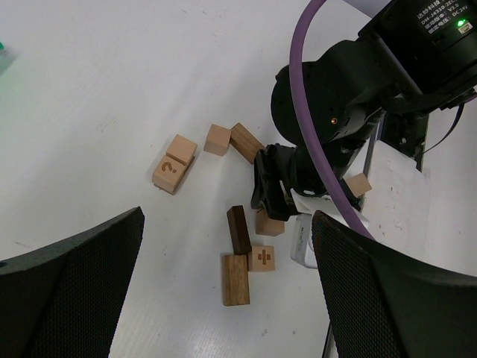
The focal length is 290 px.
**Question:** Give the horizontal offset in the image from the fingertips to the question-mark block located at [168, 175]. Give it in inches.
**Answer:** That's 3.1 in to the left.

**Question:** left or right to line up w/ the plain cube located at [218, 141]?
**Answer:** Going by the photo, left.

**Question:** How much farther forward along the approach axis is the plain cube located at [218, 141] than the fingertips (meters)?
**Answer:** I'd say 0.215 m.

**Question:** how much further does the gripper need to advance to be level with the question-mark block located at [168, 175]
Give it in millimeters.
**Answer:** Around 143 mm to go.

